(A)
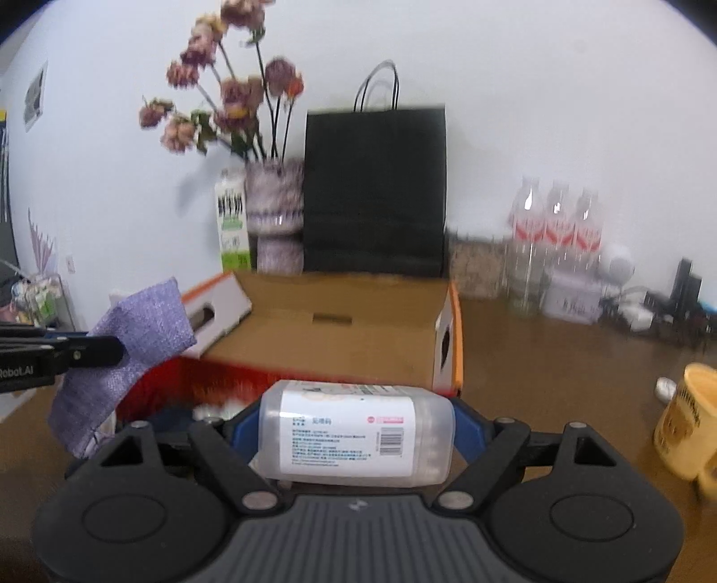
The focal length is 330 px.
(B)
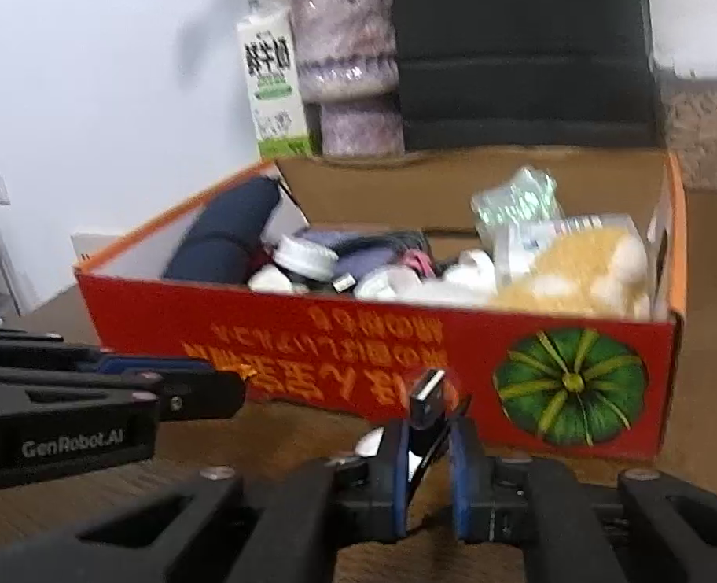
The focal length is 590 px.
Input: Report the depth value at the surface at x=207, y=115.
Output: 0.92 m
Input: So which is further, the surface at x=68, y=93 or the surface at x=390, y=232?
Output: the surface at x=68, y=93
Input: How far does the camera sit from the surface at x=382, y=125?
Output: 0.65 m
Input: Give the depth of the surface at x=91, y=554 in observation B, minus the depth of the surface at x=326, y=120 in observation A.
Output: -0.45 m
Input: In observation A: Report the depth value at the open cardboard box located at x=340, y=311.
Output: 0.48 m
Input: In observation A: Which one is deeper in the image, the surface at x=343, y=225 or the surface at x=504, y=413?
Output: the surface at x=343, y=225
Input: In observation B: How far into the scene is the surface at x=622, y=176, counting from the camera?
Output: 0.37 m
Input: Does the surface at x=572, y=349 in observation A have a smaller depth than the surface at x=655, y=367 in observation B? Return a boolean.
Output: false
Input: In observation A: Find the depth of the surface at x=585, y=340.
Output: 0.42 m
